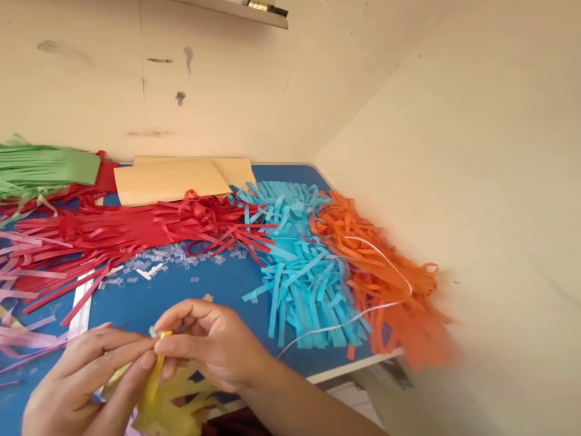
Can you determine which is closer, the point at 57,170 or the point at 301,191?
the point at 57,170

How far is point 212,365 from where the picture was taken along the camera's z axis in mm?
218

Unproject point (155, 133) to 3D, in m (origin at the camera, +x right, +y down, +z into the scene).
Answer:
(-0.294, -0.249, 0.462)

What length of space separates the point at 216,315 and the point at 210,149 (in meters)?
0.506

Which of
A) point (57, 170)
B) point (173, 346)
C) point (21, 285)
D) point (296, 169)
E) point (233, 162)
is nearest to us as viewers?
point (173, 346)

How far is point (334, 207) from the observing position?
2.052 feet

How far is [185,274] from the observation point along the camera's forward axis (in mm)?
398

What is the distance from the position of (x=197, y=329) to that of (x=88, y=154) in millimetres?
517

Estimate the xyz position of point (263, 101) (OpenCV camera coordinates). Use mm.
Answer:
(-54, -335, 494)

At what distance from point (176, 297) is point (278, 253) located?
211 mm

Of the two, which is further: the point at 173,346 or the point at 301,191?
the point at 301,191

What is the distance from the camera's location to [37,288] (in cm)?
29.0

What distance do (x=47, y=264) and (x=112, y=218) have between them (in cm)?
13.2

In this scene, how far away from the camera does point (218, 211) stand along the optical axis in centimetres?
50.3

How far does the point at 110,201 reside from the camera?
1.363 feet

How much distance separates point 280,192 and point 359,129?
28.0cm

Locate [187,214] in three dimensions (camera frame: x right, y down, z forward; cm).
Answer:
(-20.1, -0.9, 44.7)

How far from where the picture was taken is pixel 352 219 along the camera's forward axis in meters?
0.614

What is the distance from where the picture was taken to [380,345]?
471 mm

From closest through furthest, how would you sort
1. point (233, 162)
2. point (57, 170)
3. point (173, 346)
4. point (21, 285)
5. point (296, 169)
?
point (173, 346), point (21, 285), point (57, 170), point (233, 162), point (296, 169)

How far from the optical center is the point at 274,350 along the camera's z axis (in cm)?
39.0

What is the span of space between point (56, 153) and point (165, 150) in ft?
0.741
